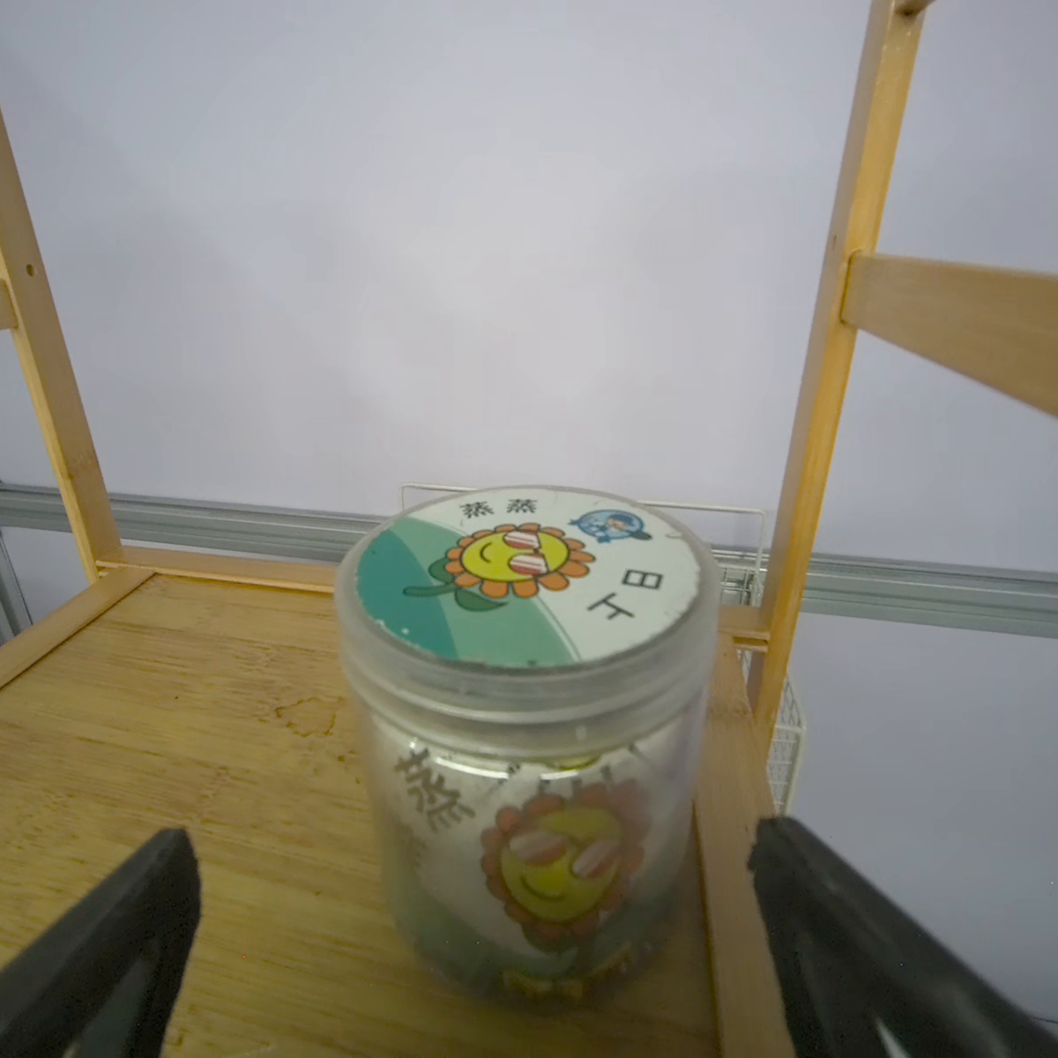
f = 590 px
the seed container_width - 6.7cm
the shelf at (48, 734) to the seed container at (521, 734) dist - 19.4cm
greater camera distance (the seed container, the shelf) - the shelf
